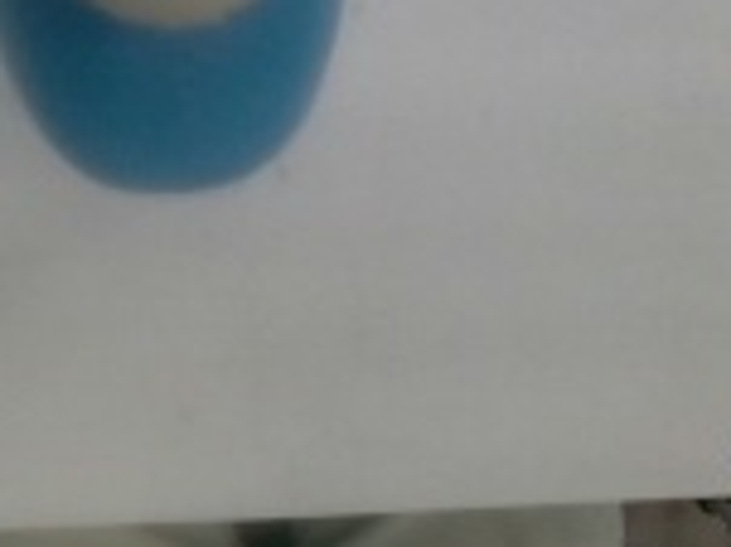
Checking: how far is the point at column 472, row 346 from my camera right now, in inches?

13.9 inches

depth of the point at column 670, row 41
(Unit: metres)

0.332 metres

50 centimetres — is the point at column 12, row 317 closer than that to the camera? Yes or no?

yes

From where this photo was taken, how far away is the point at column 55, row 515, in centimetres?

34.2 centimetres

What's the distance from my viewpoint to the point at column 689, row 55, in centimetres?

33.5 centimetres

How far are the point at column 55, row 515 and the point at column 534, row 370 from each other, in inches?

6.5 inches

